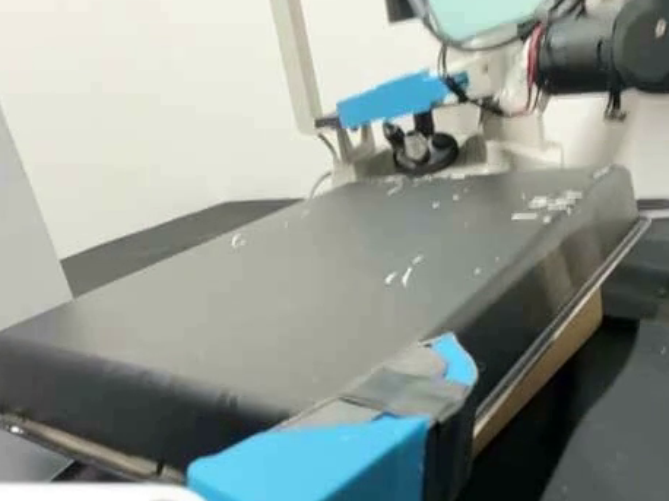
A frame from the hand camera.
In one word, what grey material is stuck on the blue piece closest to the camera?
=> Tape
At what distance from the camera does the spot at pixel (630, 228) appear? Roughly is fine. Say it as you would aloud.
=> four hundred fifty-two millimetres
Is it the case that the spot at pixel (25, 12) lies farther from the camera than the spot at pixel (114, 377)? True or false?
=> true
What is the true 3D distance from the spot at pixel (114, 377) to the spot @ (288, 297)? Roughly is fine. Say it as you would aloud.
=> ninety-one millimetres
What's the distance from my viewpoint to the spot @ (288, 297)? Roughly is fine. Say it as you would aloud.
=> three hundred thirty-five millimetres
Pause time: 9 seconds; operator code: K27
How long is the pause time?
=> 9 seconds
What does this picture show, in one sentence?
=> A raised black slab scattered with small white scraps stands in front of some equipment with blue parts and cables, with a blue gripper piece in the foreground.
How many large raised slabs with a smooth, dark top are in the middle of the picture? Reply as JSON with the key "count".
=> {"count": 1}
